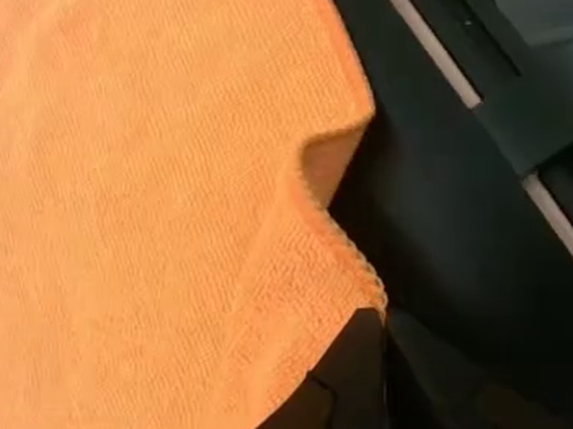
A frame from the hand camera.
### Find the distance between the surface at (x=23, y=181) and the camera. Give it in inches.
~8.2 in

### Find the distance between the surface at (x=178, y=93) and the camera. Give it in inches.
~7.3 in

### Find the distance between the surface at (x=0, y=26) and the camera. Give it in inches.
~9.1 in

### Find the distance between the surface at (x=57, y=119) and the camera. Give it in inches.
~8.1 in

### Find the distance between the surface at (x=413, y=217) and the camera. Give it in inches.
~5.4 in

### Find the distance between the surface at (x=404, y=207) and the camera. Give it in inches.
~5.5 in

